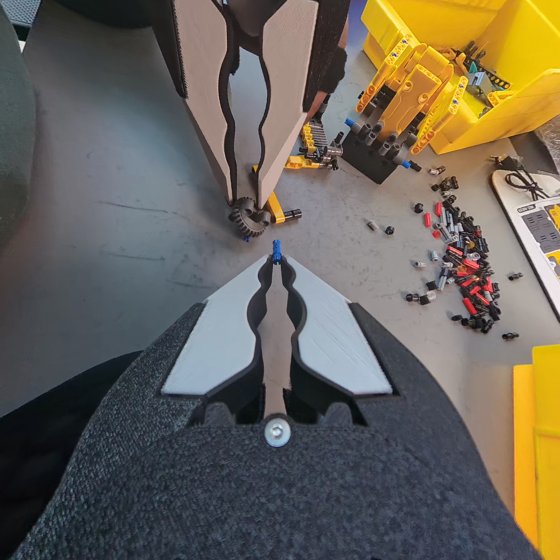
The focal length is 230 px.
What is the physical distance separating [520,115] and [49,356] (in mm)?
494

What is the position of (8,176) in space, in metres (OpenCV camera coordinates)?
(-0.163, -0.063, 0.141)

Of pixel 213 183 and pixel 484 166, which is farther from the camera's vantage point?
pixel 484 166

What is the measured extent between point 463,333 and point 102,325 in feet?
0.92

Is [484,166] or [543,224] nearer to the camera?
[543,224]

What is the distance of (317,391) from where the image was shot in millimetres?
70

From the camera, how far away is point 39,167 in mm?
155

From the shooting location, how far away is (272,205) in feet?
0.62

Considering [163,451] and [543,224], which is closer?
[163,451]

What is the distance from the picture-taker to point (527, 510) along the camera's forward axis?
16.2 centimetres

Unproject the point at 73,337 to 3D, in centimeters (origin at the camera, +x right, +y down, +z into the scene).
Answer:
(-11.5, 3.2, 13.1)

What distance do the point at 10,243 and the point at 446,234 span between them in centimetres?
34.8

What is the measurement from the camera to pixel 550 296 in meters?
0.26

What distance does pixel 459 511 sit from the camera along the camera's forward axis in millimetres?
41

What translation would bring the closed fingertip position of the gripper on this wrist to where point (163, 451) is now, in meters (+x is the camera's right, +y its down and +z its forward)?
(-0.024, 0.050, -0.104)

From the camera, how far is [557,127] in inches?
14.51

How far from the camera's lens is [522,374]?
203mm

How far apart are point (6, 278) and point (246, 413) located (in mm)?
155

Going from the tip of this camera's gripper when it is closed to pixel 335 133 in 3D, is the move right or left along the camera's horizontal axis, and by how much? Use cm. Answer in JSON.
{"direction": "right", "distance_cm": 5.9}

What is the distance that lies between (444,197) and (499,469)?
0.840ft

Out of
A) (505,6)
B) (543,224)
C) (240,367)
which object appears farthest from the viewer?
(505,6)

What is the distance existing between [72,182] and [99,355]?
0.384 feet

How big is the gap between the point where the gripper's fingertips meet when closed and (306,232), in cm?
5.8

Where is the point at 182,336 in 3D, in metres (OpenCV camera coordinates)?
(-0.033, 0.019, 0.080)

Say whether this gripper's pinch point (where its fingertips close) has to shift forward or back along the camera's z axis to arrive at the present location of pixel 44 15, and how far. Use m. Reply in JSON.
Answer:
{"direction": "forward", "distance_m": 0.041}

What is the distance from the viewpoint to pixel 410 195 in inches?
9.97

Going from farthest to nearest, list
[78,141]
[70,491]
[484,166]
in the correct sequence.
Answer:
[484,166] → [78,141] → [70,491]
